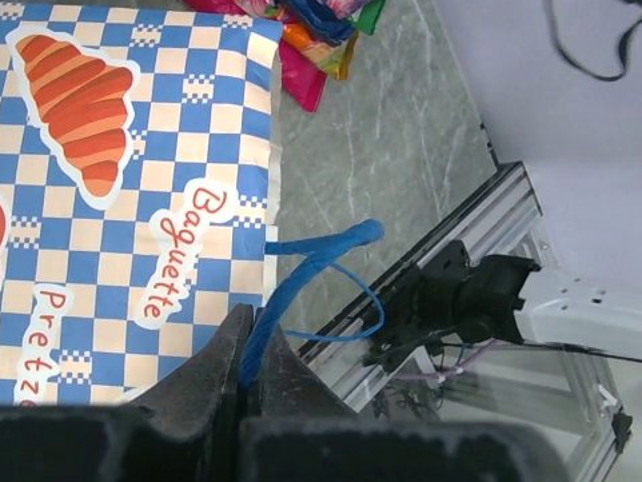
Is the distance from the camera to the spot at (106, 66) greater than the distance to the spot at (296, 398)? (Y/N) Y
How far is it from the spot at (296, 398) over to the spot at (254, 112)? about 13.1cm
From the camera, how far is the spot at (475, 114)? about 75.0cm
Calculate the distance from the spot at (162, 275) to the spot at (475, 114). about 66.4cm
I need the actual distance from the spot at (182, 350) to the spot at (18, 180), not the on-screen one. about 8.2cm
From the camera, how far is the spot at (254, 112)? about 18.9cm
